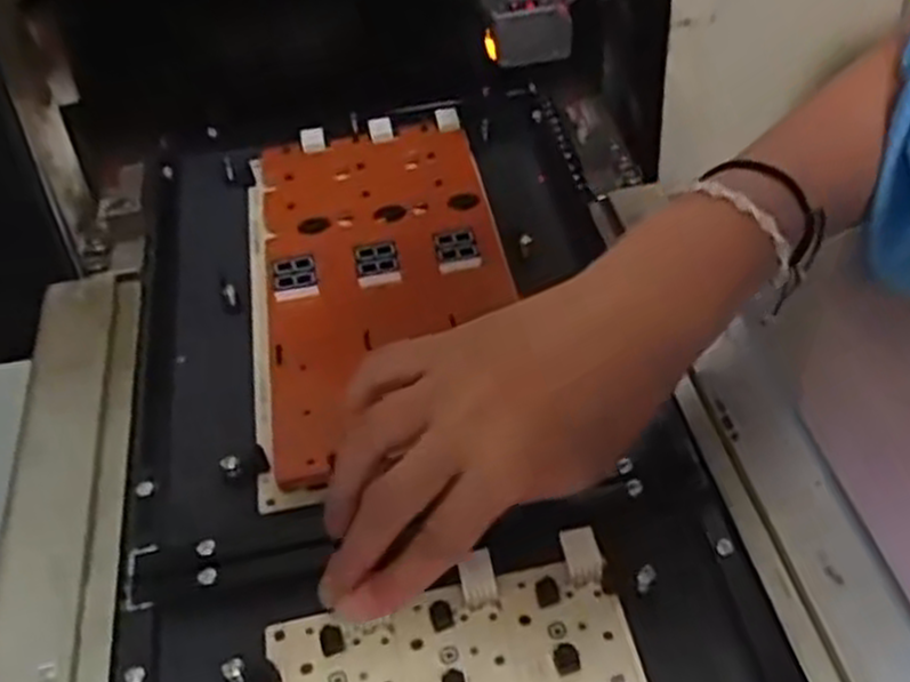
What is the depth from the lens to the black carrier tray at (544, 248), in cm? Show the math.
Opposite edges: (235, 142), (235, 591)
Real span parallel to the image plane ~ 22.7 cm
Span in the image = 591 - 142 = 449 px
Focal length ~ 910 px
Depth = focal length * real span / span in the image = 910 * 22.7 / 449 = 46.0 cm
